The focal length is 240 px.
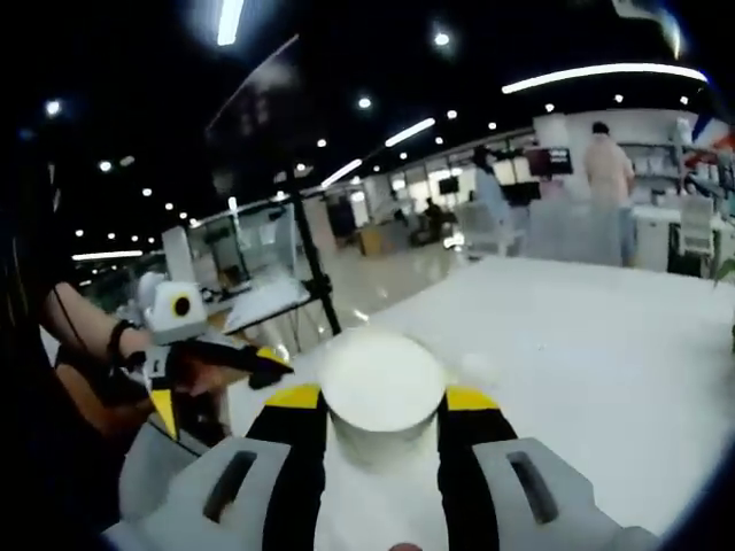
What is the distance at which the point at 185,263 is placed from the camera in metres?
5.137

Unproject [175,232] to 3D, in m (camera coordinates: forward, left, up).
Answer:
(4.837, 5.593, 1.295)

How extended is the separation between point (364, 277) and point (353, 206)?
2.425 m

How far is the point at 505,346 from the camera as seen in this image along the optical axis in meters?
0.464

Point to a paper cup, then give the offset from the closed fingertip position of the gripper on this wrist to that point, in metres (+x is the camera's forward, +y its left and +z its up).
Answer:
[380,395], offset (-0.041, 0.011, 0.011)

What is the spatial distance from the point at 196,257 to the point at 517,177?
8.478m

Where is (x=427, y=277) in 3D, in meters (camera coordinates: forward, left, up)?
(3.625, -0.720, 0.038)

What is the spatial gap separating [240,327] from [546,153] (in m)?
3.125

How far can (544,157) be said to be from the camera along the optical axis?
206.5 centimetres

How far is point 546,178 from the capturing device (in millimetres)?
2187

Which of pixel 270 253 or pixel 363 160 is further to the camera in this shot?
pixel 270 253

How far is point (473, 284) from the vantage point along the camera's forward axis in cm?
84.7

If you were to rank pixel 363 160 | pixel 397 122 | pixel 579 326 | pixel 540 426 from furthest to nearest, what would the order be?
1. pixel 363 160
2. pixel 397 122
3. pixel 579 326
4. pixel 540 426

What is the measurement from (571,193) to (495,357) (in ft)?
9.584

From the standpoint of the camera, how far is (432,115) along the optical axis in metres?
3.686

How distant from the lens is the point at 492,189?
230.3 cm

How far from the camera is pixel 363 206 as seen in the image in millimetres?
5975

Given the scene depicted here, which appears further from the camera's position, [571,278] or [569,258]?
[569,258]
